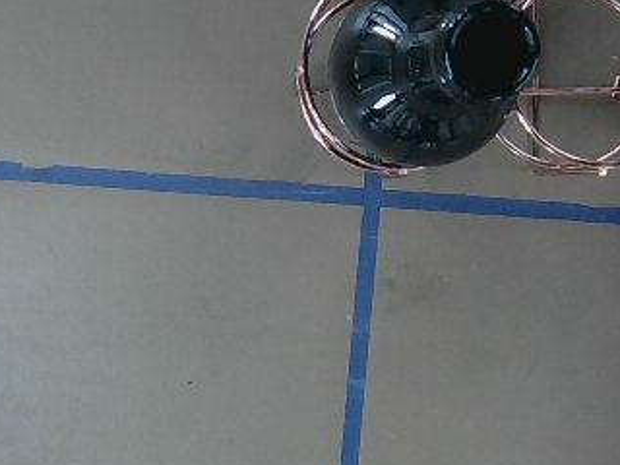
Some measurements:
what depth is the surface at [456, 272] at
I need it in mm.
495 millimeters.
camera to the surface at [287, 212] distance pls
I need it in mm.
491 millimeters.
How far off is the surface at [254, 363] from whoever took this picture in mm?
495 millimeters.
How far from the camera would you say the surface at [464, 274] is in mm?
495 millimeters.
Does the gap between the lens and the surface at [66, 361] exceed 230 millimeters? (Y/N)
Y.
Depth estimate for the surface at [157, 101], please. I need it in mm.
486 millimeters.
How far are the surface at [287, 212] and the surface at [464, 274] from each other in mm?
104 millimeters.
